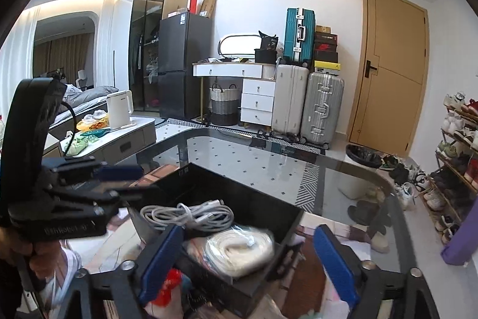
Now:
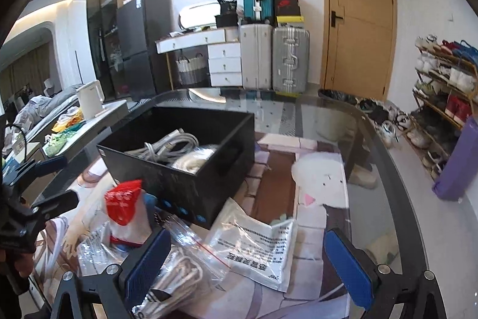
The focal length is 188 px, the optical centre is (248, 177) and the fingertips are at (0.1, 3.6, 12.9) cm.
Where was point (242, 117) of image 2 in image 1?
[293, 215]
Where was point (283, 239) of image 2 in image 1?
out of view
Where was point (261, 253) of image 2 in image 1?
out of view
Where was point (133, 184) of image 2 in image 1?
[171, 275]
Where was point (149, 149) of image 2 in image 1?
[187, 213]
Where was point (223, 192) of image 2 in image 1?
[264, 291]
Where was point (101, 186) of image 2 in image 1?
[123, 235]
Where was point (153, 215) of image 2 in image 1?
[186, 295]
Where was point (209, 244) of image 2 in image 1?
out of view
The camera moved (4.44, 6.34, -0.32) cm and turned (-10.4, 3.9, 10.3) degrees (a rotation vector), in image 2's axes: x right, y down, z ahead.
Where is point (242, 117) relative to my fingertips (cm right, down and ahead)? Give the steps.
Match in image 1: (293, 215)
Lens distortion: small
Without the rotation = (293, 215) rotated by (10.4, -3.9, -10.3) degrees = (282, 173)
Shift in y = 173 − 117 = 56 px
Pixels from centre = 173 − 177 = -4 px
Depth = (focal length × move down − pixels from centre × move ahead) ÷ shift = (188 × 6.34 − (-4) × (-0.32)) ÷ 56 = (1191.92 − 1.28) ÷ 56 = 1190.64 ÷ 56 = 21.3 cm
Right of the camera ≈ -0.8 cm
Down from the camera ≈ -7.1 cm
Offset = (right, down, depth) − fingertips = (-0.8, -7.1, 21.3) − (0.1, 3.6, 12.9) = (-0.9, -10.7, 8.4) cm
Is that point where the fingertips would close? no
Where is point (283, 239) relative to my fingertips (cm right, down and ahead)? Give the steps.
Match in image 1: out of view, so can't triangulate
Depth by eye ≈ 15.8 cm
Right of the camera ≈ 3.1 cm
Down from the camera ≈ 5.5 cm
Offset = (right, down, depth) − fingertips = (3.1, 5.5, 15.8) − (0.1, 3.6, 12.9) = (3.0, 1.9, 2.9) cm
Is that point where the fingertips would close? no
